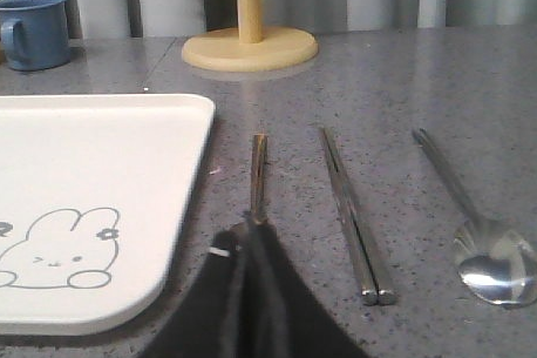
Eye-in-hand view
From the jaws, how far left or right is the fork at pixel 259,169? Give it in cm.

right 1.1

to reach the spoon at pixel 491,257 do the jaws go right?

yes

Compute the lateral displacement of the tray at pixel 41,164 from the center of the fingertips. Give it in cm.

left 13.5

Tell me the distance from the viewpoint to the fork at pixel 259,169. Give it in cm.

36.9

Find the distance between the tray at pixel 41,164 and the camera. Give it in cm.

38.9

